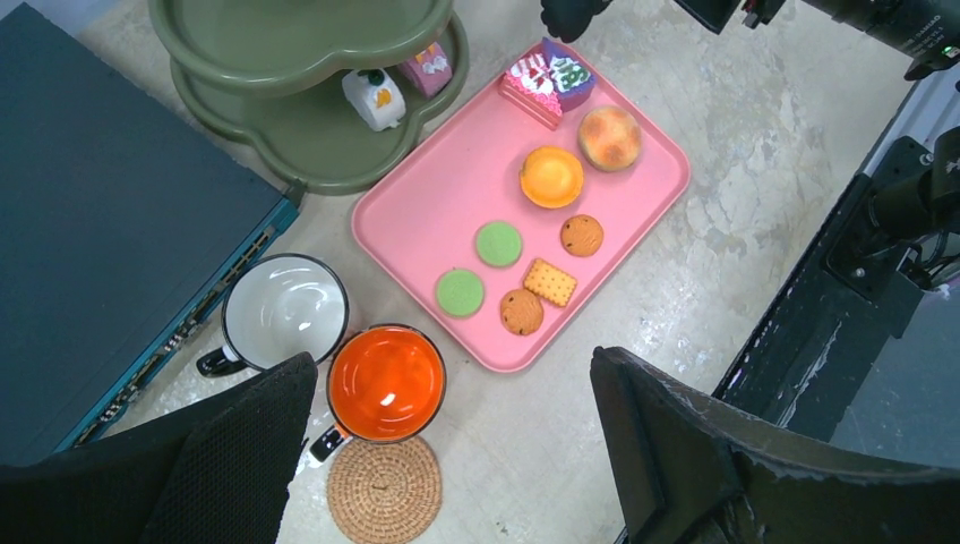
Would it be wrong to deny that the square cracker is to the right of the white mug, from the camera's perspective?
yes
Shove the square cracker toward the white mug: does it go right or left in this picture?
left
